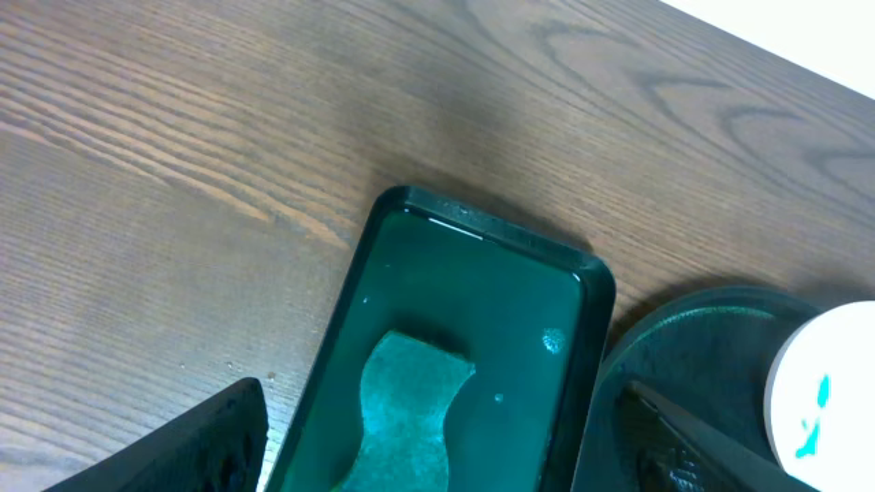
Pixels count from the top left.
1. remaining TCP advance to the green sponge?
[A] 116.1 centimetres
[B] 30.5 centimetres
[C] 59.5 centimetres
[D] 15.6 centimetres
D
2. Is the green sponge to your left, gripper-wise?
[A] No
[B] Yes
B
